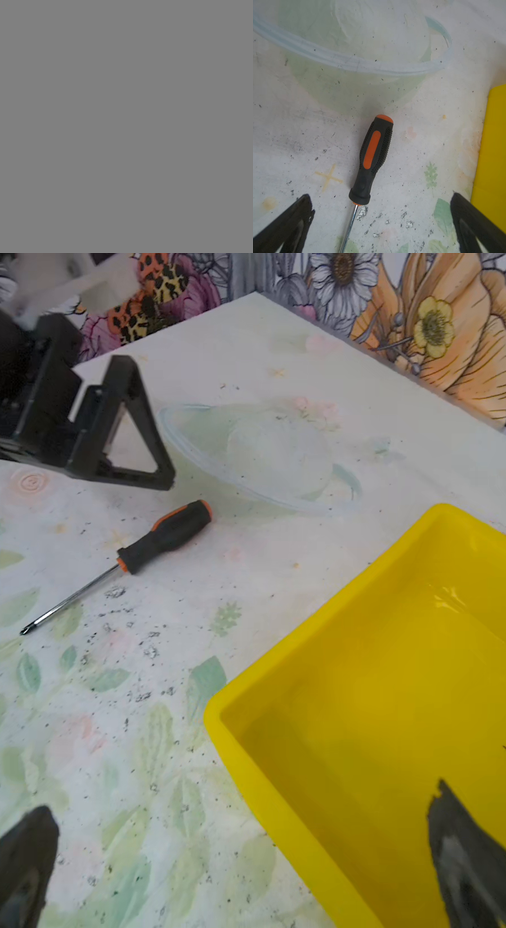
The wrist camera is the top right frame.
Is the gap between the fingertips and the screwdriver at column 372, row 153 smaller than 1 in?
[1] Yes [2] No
[2]
